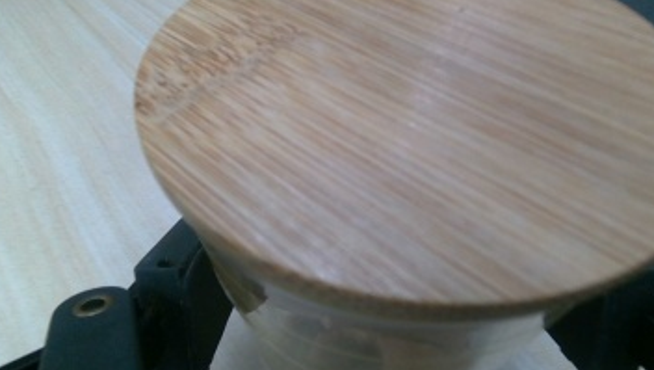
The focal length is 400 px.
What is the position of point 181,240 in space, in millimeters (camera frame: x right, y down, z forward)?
(-28, 11, 77)

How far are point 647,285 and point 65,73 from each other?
0.214 meters

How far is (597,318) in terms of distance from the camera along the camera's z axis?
2.61 inches

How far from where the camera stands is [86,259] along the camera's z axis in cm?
12.7

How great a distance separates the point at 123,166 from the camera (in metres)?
0.149

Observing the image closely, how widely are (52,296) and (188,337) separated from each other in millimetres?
76

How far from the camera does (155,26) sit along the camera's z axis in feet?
0.659

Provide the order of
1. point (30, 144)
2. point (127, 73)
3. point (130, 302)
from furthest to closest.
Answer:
point (127, 73) → point (30, 144) → point (130, 302)

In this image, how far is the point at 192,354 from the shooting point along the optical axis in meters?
0.070

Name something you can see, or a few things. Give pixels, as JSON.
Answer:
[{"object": "glass jar", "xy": [346, 359]}, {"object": "bamboo lid", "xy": [430, 136]}]

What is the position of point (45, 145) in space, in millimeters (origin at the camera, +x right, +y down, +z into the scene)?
(-106, -15, 155)

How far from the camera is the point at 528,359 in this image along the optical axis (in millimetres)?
110

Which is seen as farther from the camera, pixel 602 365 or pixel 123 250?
pixel 123 250

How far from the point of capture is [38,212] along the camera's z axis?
0.137m

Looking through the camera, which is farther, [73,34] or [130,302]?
[73,34]

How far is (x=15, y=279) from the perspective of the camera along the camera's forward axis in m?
0.122
